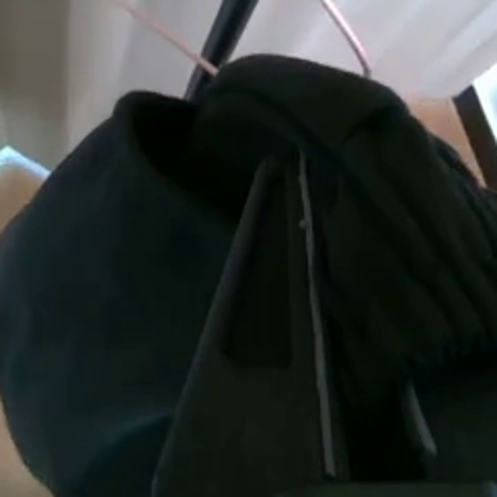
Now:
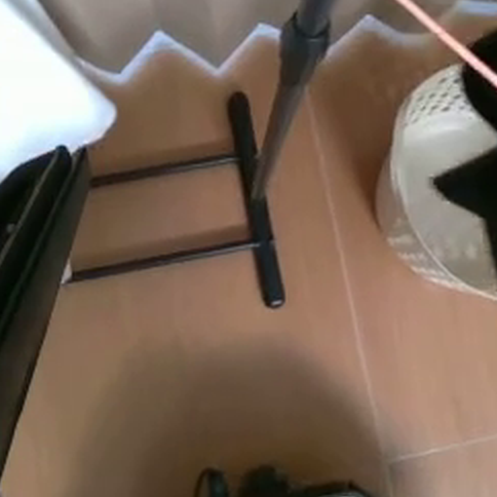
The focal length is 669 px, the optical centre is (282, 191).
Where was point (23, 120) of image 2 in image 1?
out of view
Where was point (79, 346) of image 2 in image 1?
out of view
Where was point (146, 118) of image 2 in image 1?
out of view
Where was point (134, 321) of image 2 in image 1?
out of view
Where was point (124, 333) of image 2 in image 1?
out of view
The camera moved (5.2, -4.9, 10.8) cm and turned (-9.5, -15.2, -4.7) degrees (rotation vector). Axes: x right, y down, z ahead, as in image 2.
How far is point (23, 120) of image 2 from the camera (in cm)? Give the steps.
Same point in image 1: out of view, so can't triangulate
Depth ≈ 67.3 cm
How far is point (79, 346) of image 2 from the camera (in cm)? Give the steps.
Same point in image 1: out of view, so can't triangulate
Depth ≈ 116.1 cm
